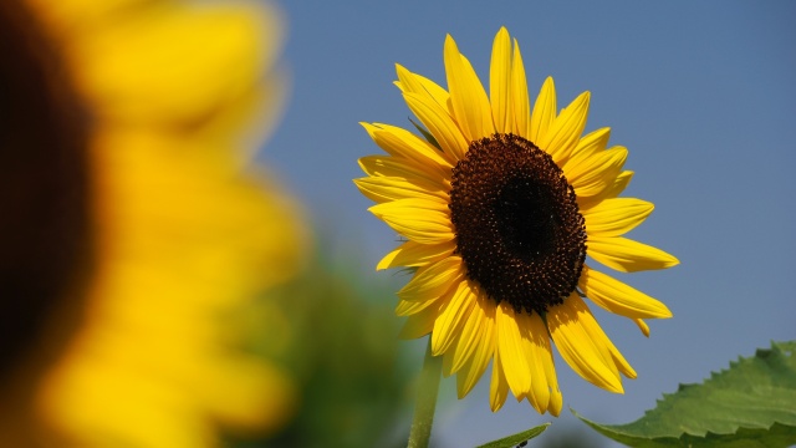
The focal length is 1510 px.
range to the sunflower head at x=508, y=230:
0.652 m
the sunflower center disc at x=518, y=223 compared to the spot at x=81, y=305, nearer:
The spot at x=81, y=305
measured distance the sunflower head at x=508, y=230 to the yellow sunflower petal at x=467, y=95:
0.062 m
Euclidean the spot at x=81, y=305–the sunflower center disc at x=518, y=223:
0.354 m
measured depth of the yellow sunflower petal at x=467, y=95:
0.635 m
range to the spot at x=14, y=336:
0.321 m
the spot at x=93, y=77 z distance from camera:
0.327 m
